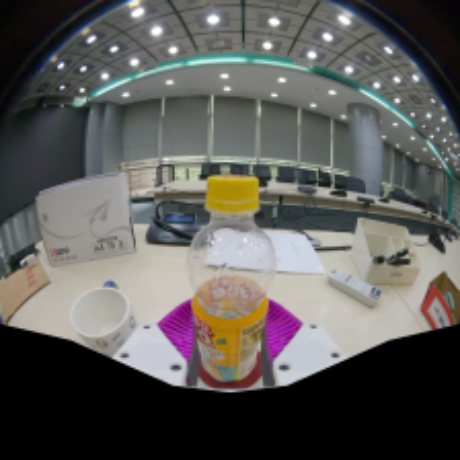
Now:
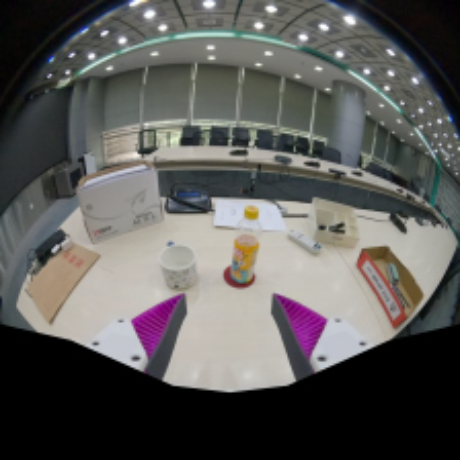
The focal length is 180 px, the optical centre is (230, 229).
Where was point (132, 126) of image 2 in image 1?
[151, 160]
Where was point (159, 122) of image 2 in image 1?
[178, 157]
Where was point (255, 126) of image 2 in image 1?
[276, 163]
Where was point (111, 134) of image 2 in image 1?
[130, 166]
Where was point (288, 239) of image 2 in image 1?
[329, 286]
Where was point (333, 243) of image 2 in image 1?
[391, 283]
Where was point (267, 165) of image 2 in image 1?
[290, 196]
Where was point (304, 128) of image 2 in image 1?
[325, 162]
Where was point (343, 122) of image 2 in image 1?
[363, 149]
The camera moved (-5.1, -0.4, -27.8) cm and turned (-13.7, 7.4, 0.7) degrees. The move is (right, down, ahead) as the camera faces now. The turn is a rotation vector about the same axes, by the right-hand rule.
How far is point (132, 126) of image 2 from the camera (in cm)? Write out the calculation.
Match in image 1: (151, 160)
Lens distortion: too large to triangulate
Estimated depth ~ 382.5 cm
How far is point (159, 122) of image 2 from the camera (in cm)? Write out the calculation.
Match in image 1: (178, 157)
Lens distortion: too large to triangulate
Estimated depth ~ 401.9 cm
